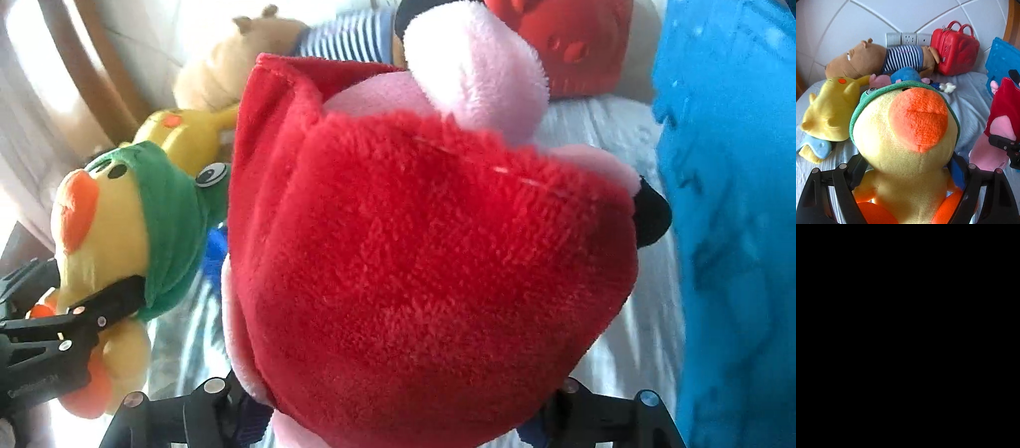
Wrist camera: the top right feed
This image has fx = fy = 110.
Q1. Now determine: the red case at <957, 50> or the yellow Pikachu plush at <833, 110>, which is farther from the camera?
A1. The red case.

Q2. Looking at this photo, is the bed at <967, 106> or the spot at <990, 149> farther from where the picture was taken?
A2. The bed at <967, 106>.

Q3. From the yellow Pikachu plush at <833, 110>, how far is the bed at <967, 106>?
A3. About 43.2 cm.

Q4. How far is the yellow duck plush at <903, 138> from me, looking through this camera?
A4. About 7.0 cm.

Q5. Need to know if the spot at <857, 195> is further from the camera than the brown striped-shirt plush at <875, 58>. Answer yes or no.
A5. No.

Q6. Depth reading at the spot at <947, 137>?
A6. About 8.0 cm.

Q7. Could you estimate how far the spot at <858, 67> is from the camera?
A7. About 33.3 cm.

